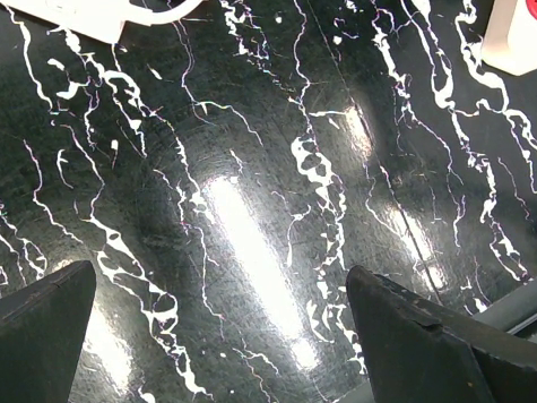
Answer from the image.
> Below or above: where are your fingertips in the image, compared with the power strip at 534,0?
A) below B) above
A
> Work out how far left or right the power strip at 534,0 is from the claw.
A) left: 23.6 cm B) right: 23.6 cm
B
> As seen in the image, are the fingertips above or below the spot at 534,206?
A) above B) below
B
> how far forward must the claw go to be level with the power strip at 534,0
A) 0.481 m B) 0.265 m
B
